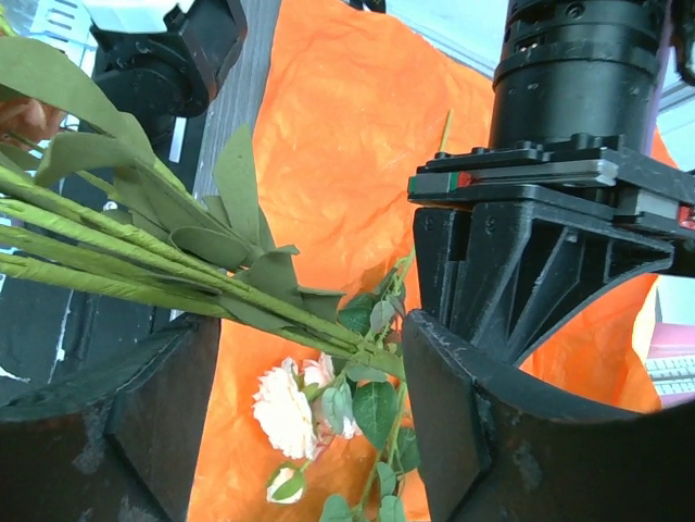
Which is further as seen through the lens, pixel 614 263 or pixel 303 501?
pixel 303 501

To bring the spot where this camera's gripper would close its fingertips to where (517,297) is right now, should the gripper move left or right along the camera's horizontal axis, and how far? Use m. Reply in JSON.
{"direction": "right", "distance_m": 0.075}

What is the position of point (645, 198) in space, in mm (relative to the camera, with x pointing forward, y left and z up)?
(174, -106, 22)

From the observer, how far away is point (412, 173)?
518mm

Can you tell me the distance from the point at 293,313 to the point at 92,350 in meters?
0.258

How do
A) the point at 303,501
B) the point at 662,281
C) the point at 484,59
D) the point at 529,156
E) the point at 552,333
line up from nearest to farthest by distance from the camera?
the point at 529,156
the point at 552,333
the point at 303,501
the point at 484,59
the point at 662,281

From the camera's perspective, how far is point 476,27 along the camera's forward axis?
2.166 ft

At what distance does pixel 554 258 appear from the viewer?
0.170 metres

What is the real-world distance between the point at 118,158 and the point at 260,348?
0.295 meters

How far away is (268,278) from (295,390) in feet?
0.717

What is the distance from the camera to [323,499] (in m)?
0.387

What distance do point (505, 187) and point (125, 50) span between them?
8.76 inches

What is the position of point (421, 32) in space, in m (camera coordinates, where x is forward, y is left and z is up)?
(0.621, -0.097, 0.300)

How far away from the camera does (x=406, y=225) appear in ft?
1.629

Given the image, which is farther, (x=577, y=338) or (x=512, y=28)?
(x=577, y=338)

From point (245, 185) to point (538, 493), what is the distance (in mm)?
104

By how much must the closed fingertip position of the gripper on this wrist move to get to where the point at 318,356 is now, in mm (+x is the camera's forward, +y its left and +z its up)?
(262, 13, -66)

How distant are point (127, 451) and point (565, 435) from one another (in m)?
0.066

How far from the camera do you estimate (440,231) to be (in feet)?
0.603

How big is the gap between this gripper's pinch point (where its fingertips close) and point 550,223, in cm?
8.8

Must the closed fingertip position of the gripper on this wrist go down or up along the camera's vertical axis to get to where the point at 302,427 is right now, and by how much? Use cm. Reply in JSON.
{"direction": "down", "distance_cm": 9.7}

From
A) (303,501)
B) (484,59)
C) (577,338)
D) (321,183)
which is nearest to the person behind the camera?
(303,501)

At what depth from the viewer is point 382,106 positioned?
20.41 inches

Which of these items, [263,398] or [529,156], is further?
[263,398]

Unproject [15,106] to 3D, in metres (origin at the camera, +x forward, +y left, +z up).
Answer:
(0.105, 0.078, 0.037)

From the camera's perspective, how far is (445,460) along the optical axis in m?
0.100

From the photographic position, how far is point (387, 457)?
1.341ft
